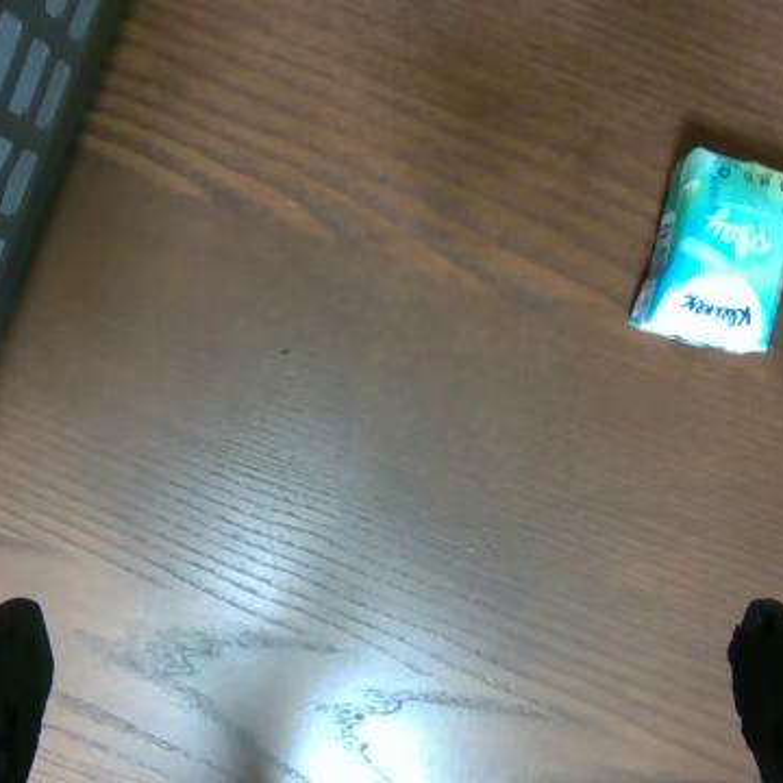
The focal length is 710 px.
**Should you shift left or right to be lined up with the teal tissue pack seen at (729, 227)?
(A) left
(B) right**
(B)

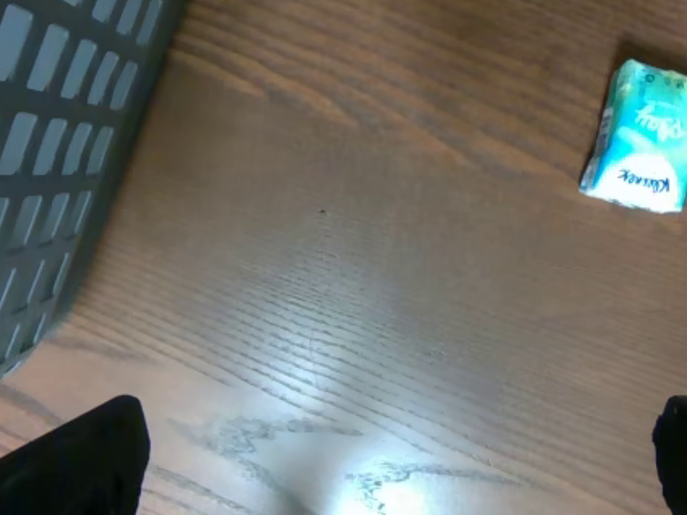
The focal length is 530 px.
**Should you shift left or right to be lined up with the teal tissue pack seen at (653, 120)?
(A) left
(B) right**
(B)

